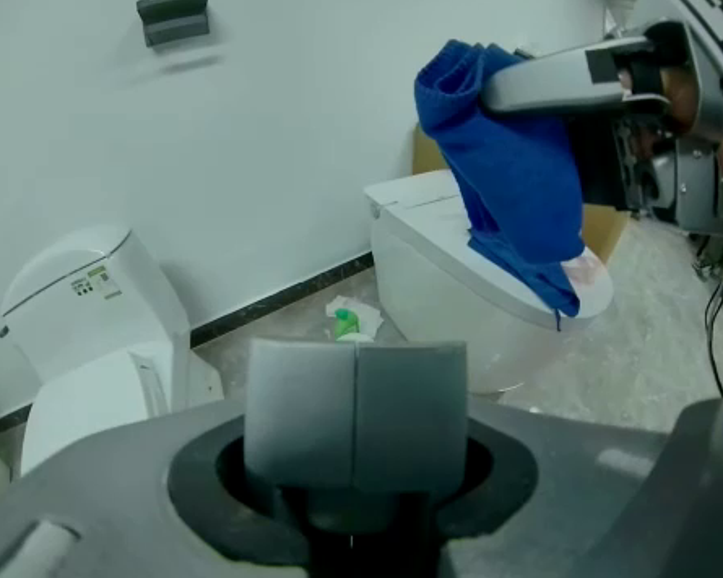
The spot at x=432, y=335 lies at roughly 71 centimetres from the camera.
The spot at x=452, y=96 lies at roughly 11 centimetres from the camera.
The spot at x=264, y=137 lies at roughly 63 centimetres from the camera.
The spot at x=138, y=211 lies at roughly 53 centimetres from the camera.
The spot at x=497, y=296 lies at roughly 43 centimetres from the camera.
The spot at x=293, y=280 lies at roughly 101 centimetres from the camera.
